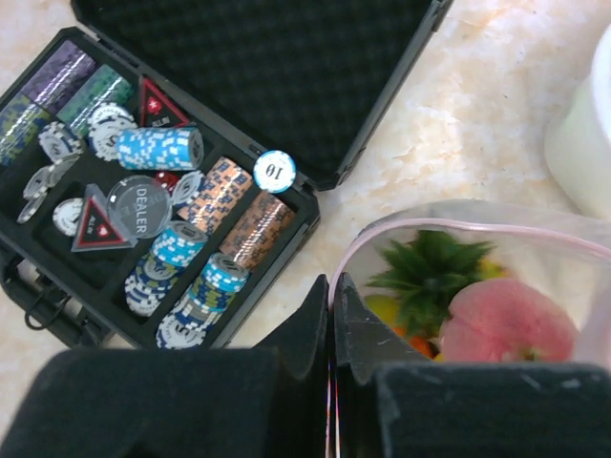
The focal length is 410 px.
> distance camera the point at 163,132
[meters] Tell me briefly.
0.385 m.
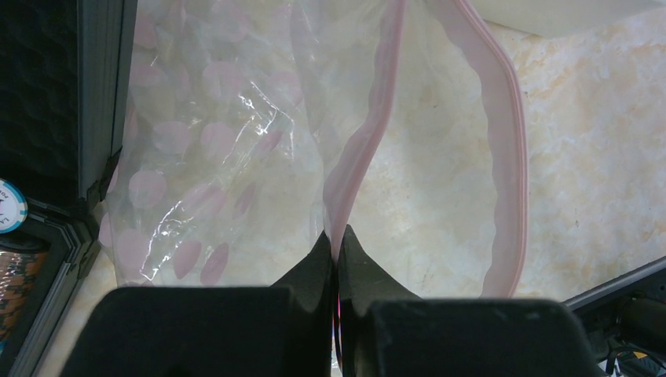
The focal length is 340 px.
> distance camera the point at 482,260
[meters] Tell me briefly.
0.369 m.
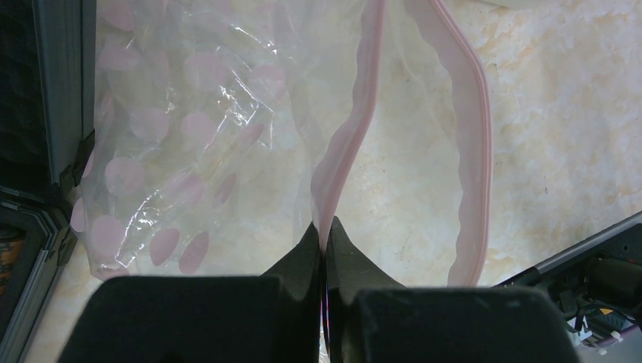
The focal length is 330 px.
> distance camera the point at 246,43
[meters] Tell me briefly.
0.293 m.
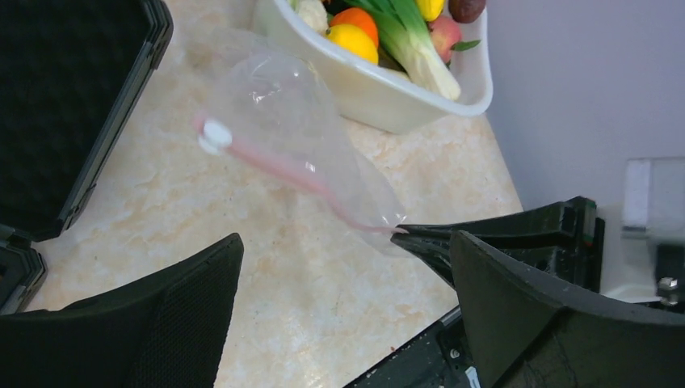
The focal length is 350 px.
> distance camera the point at 559,166
[meters] Tell me briefly.
0.708 m.
